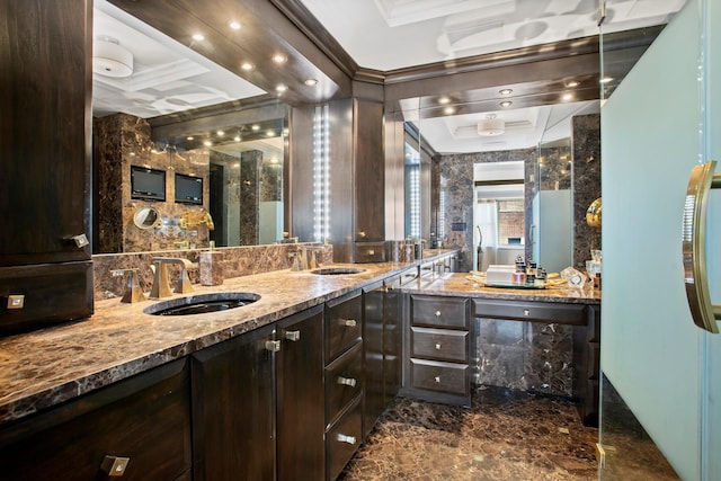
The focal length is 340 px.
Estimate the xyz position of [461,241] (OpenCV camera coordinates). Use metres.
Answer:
(1.30, 0.01, 4.43)

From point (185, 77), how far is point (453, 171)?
340cm

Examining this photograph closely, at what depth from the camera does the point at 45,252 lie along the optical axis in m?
0.92

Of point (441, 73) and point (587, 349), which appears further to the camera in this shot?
point (441, 73)

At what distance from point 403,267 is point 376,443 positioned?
1.22m

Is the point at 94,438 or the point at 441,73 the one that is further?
the point at 441,73

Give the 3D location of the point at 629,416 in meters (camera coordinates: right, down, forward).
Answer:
(0.97, 0.63, 1.23)

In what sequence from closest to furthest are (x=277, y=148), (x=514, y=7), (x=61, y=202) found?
(x=61, y=202), (x=514, y=7), (x=277, y=148)

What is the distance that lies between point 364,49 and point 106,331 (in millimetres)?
2357

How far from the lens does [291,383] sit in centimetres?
124

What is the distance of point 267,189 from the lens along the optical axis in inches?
93.5

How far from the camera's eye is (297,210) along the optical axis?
112 inches

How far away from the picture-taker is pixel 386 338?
225cm

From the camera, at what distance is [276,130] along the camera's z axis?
2.53 m

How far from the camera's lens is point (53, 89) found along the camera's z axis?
927 millimetres

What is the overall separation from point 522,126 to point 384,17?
2.31 m

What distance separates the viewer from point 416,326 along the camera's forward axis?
97.3 inches

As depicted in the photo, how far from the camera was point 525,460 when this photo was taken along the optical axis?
1.84 metres

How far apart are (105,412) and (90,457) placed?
7 cm

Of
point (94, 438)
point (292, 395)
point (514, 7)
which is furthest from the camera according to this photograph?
point (514, 7)

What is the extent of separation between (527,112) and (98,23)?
11.6 ft

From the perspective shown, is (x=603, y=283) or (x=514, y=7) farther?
(x=514, y=7)

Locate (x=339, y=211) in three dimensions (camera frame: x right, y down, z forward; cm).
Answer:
(-17, -24, 284)
